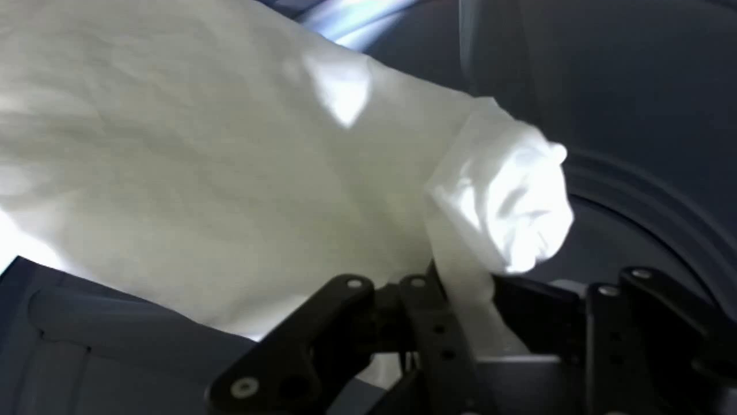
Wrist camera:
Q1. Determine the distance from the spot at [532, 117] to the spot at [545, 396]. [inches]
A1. 21.1 inches

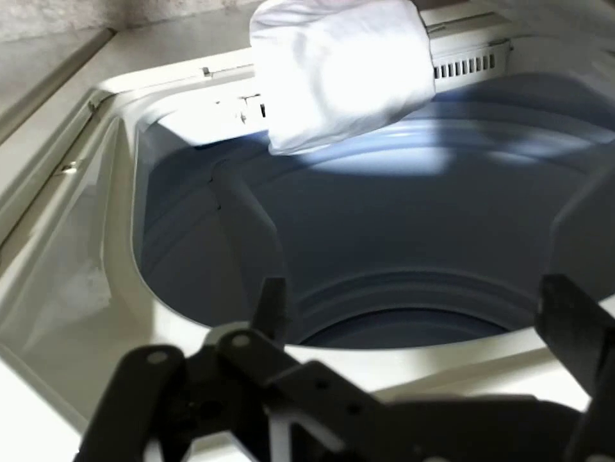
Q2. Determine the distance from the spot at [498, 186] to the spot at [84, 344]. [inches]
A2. 25.8 inches

